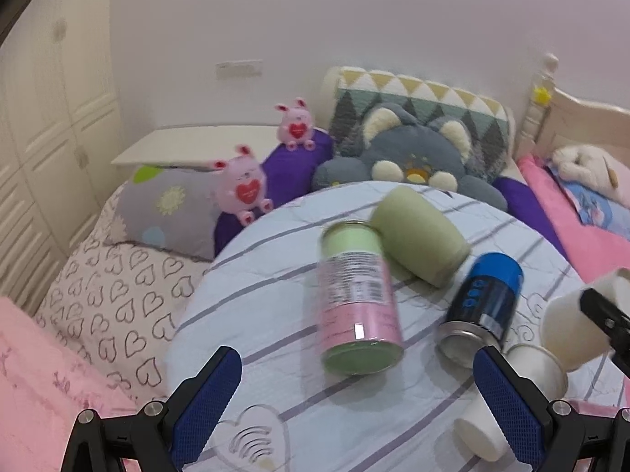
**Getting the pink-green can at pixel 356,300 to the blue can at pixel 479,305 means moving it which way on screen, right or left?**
right

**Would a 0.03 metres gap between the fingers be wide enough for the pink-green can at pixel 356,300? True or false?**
false

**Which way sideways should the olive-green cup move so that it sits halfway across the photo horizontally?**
left

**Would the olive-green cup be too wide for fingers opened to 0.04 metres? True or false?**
true

